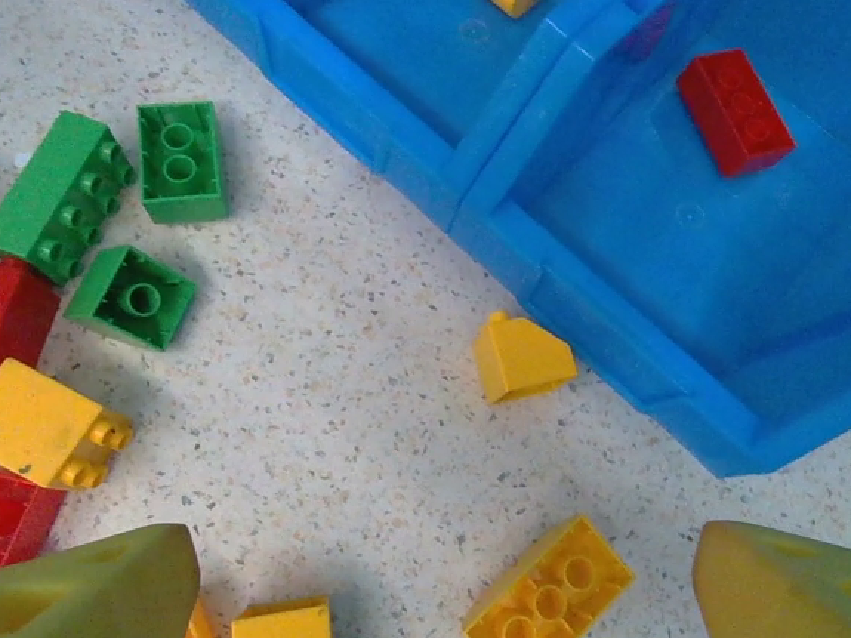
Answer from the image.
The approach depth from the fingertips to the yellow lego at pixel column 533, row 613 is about 80 mm.
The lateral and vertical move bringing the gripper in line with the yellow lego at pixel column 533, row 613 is 35 mm right and 116 mm down.
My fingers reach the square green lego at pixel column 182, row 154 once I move 111 mm left, 33 mm up and 187 mm forward.
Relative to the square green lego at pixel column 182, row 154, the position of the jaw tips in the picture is lower.
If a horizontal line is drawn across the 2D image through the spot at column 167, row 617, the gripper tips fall above it.
